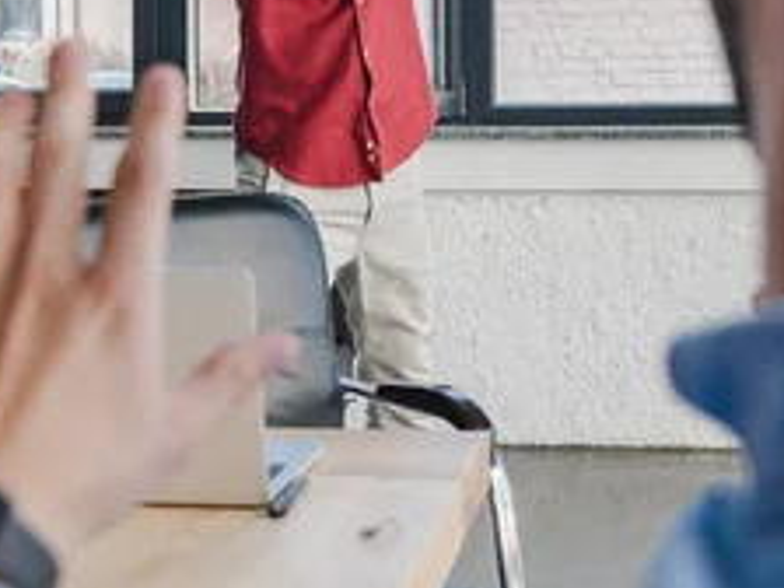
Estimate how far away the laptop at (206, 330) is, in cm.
153.5
